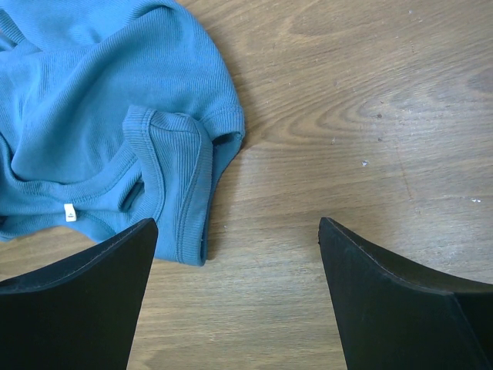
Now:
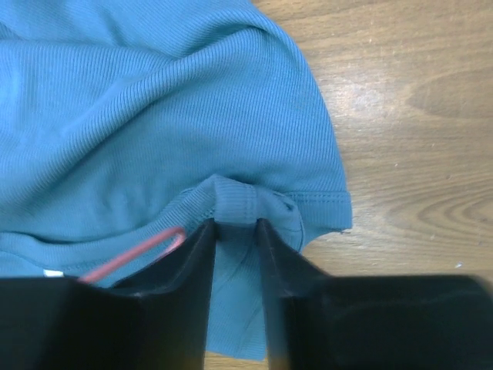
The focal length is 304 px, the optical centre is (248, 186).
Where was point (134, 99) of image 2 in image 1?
[87, 64]
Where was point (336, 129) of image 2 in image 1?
[238, 67]
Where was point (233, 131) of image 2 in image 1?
[155, 78]
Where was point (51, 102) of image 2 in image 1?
[55, 82]
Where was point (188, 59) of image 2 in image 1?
[116, 34]
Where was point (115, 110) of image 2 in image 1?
[79, 74]
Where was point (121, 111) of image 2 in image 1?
[81, 73]
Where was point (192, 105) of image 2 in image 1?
[131, 67]
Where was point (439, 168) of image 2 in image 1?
[326, 78]
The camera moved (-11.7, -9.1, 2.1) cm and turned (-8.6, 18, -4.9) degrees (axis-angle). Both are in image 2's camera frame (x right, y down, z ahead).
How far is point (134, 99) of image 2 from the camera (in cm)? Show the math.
In image 1: (87, 64)
Lens distortion: small
Corrected for the turn = (87, 64) rotated by (8.6, -18, 4.9) degrees = (-73, -62)
Parallax in x = -73 - 134 = -207 px
Pixels from centre = -73 - 248 = -321 px
Depth = (focal length * move right - pixels from centre * move ahead) / parallax = (304 * (-11.7) - (-321) * 2.1) / (-207) = (-3556.8 - (-674.1)) / (-207) = -2882.7 / (-207) = 13.9 cm
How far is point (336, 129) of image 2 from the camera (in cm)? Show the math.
In image 1: (238, 67)
Lens distortion: small
Corrected for the turn = (238, 67) rotated by (8.6, -18, 4.9) degrees = (147, -4)
Parallax in x = 147 - 336 = -189 px
Pixels from centre = 147 - 248 = -101 px
Depth = (focal length * move right - pixels from centre * move ahead) / parallax = (304 * (-11.7) - (-101) * 2.1) / (-189) = (-3556.8 - (-212.1)) / (-189) = -3344.7 / (-189) = 17.7 cm
